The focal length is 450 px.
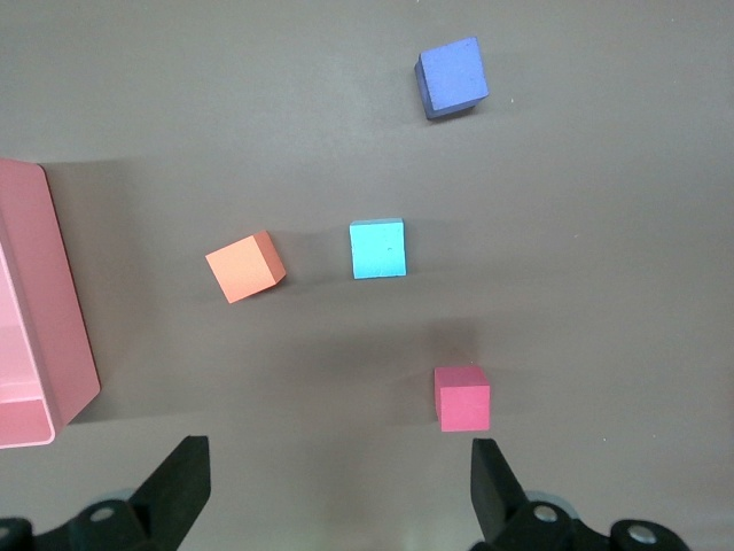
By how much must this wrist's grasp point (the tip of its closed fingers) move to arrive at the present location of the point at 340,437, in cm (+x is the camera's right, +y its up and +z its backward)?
(-3.2, -15.3, -44.4)

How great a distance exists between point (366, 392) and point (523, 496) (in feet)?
1.605

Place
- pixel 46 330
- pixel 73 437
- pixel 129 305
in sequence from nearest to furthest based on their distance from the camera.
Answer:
1. pixel 46 330
2. pixel 129 305
3. pixel 73 437

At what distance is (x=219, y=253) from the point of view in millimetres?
491

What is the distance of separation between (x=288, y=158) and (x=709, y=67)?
0.490 m

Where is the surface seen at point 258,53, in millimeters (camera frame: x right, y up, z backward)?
(-127, 258, -501)

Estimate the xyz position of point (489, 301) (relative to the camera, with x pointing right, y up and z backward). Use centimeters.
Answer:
(15.0, -2.6, -56.3)

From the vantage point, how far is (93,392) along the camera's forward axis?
1.900ft

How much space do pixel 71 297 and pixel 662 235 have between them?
2.420 ft

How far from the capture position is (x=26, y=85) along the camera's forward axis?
51.1cm

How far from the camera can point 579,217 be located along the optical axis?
53.8 centimetres

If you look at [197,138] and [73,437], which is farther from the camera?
[73,437]

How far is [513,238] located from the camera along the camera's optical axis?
54.5cm

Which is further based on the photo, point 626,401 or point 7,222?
point 626,401

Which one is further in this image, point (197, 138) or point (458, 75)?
point (197, 138)

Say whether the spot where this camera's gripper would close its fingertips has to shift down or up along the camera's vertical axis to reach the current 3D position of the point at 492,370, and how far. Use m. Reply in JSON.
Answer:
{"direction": "down", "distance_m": 0.056}

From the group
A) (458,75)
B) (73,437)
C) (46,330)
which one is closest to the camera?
(458,75)

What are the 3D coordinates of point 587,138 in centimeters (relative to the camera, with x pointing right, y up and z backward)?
(25.4, 16.6, -51.7)

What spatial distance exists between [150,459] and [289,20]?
598mm

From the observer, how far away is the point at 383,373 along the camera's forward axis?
0.586 metres

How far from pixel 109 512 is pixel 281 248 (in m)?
0.460

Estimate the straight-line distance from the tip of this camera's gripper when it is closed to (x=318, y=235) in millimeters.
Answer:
404

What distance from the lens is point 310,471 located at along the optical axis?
2.035ft

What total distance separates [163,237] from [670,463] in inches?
29.23

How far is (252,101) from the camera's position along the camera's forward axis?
1.682ft

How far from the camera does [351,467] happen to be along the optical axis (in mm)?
618

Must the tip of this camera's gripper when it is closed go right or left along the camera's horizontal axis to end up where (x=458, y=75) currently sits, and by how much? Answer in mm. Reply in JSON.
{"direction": "right", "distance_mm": 99}
